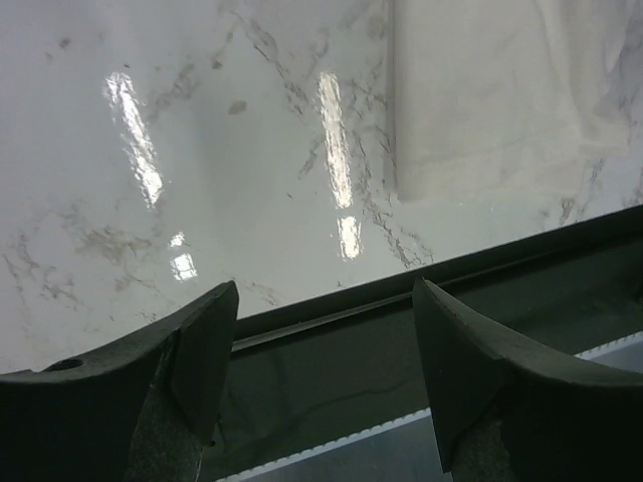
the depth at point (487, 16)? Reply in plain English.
The camera sees point (487, 16) at a depth of 24.2 cm.
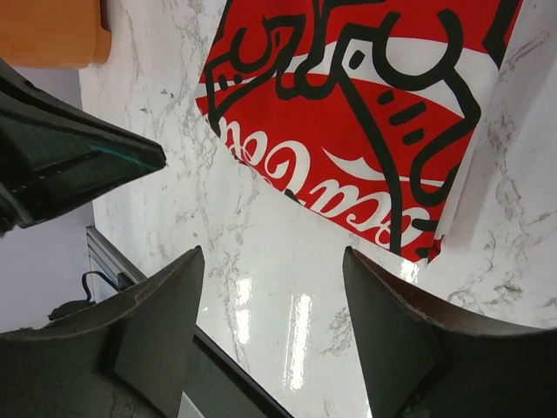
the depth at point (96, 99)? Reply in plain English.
The camera sees point (96, 99) at a depth of 60.5 cm.
